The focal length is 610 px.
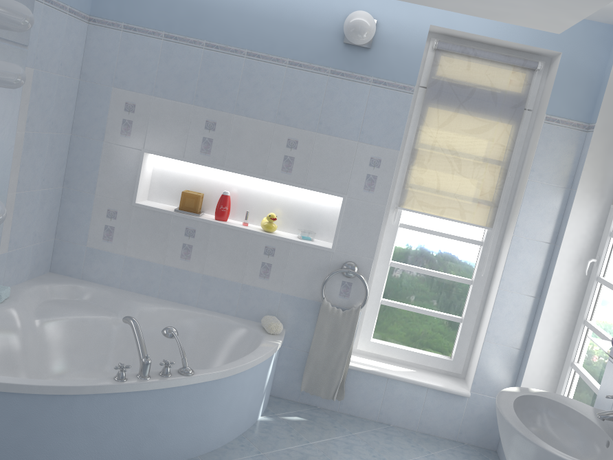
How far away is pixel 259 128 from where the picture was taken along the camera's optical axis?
12.0 feet

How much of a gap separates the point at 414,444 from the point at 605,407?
1.39 metres

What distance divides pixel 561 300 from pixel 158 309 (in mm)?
2380

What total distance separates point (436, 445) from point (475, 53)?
235cm

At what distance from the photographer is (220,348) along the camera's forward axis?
12.1 feet

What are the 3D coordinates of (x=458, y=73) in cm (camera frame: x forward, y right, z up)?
(365, 91, 94)

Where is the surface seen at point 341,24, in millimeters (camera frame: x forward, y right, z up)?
(3521, 201, 1186)

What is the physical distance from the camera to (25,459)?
8.23 feet

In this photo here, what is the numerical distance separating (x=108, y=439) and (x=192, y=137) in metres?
1.81

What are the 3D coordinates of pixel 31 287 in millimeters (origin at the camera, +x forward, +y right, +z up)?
(3565, -1595, -335)

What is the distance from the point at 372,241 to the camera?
3.66 metres

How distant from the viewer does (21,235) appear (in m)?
3.48

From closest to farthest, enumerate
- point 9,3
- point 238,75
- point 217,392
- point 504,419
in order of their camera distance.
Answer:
1. point 9,3
2. point 504,419
3. point 217,392
4. point 238,75

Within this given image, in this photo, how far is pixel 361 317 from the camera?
13.0 ft

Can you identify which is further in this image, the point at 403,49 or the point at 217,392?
the point at 403,49

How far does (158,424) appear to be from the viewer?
2782 mm

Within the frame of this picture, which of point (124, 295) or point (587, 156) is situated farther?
point (124, 295)

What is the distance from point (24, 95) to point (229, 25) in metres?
1.20

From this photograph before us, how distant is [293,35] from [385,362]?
6.89ft

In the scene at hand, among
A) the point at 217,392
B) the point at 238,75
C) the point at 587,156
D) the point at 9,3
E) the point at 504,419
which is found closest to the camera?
the point at 9,3

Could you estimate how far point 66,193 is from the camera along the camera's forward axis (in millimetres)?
3825

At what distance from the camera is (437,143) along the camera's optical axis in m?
3.71

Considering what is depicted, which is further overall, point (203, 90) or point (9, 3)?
point (203, 90)
